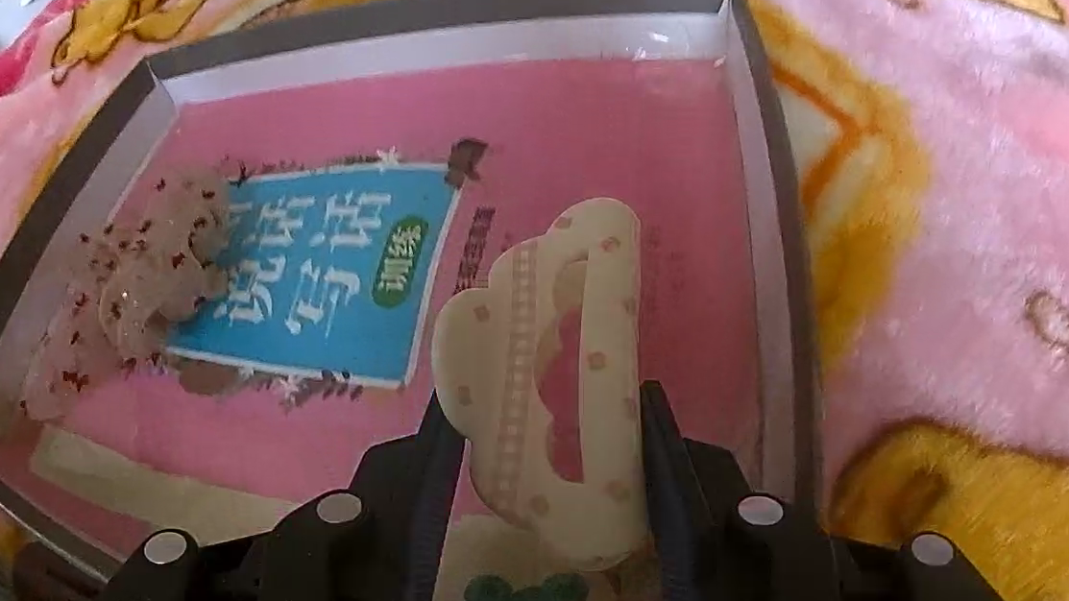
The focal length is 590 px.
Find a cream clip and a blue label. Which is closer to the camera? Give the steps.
Cream clip: at (546, 348), depth ≈ 12.5 cm
Blue label: at (323, 273), depth ≈ 18.4 cm
Depths: 12.5 < 18.4
Answer: cream clip
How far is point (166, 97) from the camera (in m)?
0.273
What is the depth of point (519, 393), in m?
0.115
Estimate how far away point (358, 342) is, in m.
0.168
